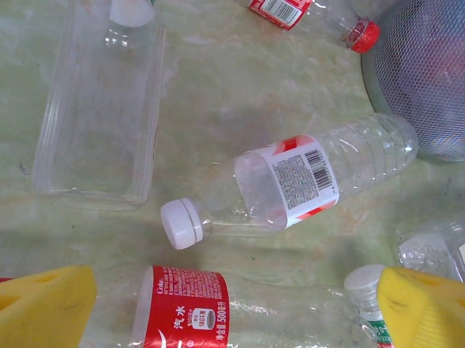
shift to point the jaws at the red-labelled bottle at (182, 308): Left 29 millimetres and down 67 millimetres.
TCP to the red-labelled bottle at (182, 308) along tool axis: 30 millimetres.
